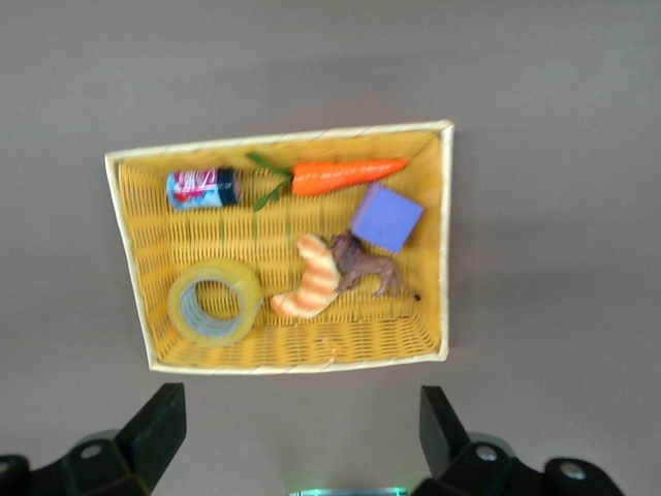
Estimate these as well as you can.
Q1. Taking x to grow rightward, would the offset dx = x_centre - x_object for the tape near (200, 328) be negative or positive?
A1. Positive

Q2. Compared with the spot now at the image centre, does the tape near (200, 328) slip out of the picture later or earlier when the camera turns right?
A2. Earlier

